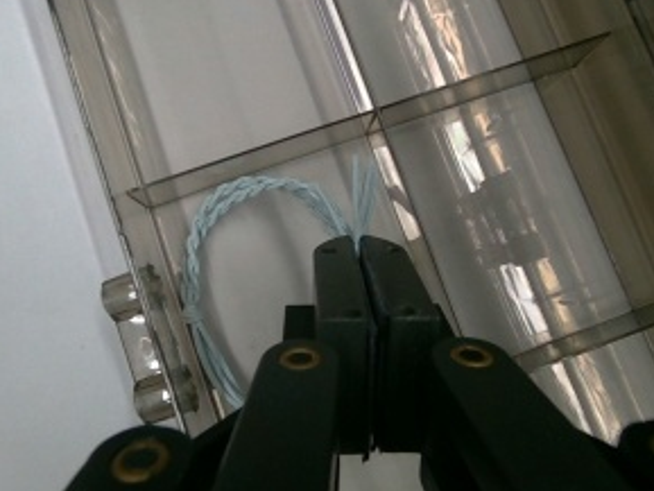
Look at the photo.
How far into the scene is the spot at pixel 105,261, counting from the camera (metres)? 0.131 metres
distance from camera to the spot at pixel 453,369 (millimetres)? 67 millimetres
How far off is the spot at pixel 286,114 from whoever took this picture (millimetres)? 141 millimetres
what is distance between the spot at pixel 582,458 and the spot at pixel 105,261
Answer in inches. 4.7 inches
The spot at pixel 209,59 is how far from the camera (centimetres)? 14.0 centimetres
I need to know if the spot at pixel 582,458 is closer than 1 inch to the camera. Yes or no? no
